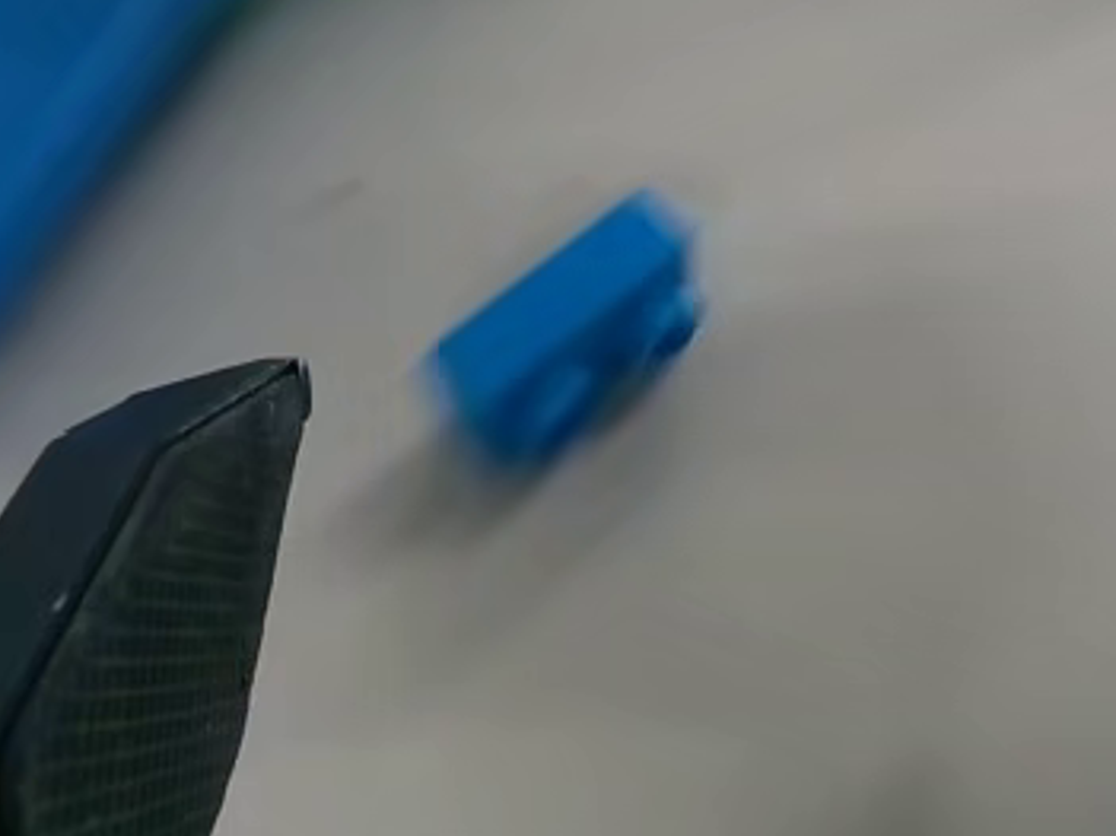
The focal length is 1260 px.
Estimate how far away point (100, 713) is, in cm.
6.4
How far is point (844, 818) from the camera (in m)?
0.114
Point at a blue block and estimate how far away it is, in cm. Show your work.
Location: (602, 313)
Edge pixels: (463, 425), (688, 253)
Apparent span = sqrt((688 - 463)^2 + (425 - 253)^2) = 283 px
Real span: about 3.2 cm
Depth = focal length * real span / apparent span = 1260 * 3.2 / 283 = 14.2 cm
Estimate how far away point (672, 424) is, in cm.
14.4
